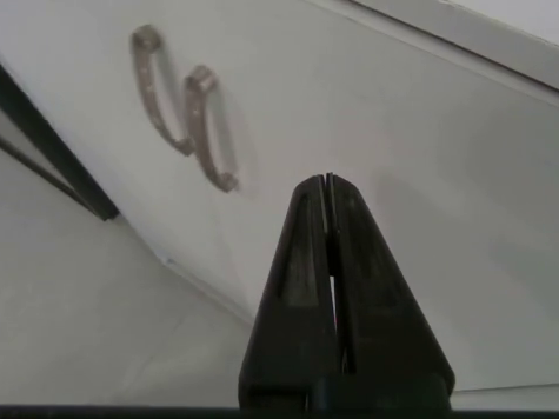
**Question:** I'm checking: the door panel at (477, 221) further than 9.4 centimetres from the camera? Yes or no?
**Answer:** yes

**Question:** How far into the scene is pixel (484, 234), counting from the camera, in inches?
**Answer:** 7.4

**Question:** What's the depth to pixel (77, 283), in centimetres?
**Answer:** 103.7

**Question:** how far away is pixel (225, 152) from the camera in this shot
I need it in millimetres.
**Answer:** 285

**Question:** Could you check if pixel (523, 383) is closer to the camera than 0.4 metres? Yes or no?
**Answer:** yes

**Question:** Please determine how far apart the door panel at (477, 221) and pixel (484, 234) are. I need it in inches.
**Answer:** 0.4

